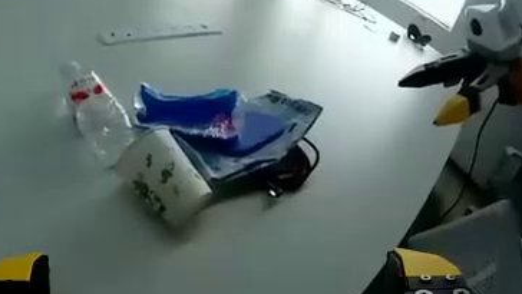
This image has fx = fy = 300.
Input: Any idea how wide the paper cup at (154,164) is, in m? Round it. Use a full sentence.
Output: For the paper cup at (154,164), the width is 0.06 m.
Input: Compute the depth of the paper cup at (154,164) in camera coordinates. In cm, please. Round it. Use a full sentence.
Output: In camera coordinates, the paper cup at (154,164) has a depth of 27 cm.
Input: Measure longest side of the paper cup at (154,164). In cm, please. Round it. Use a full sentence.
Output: Judging from the image, the paper cup at (154,164) is about 9 cm long.
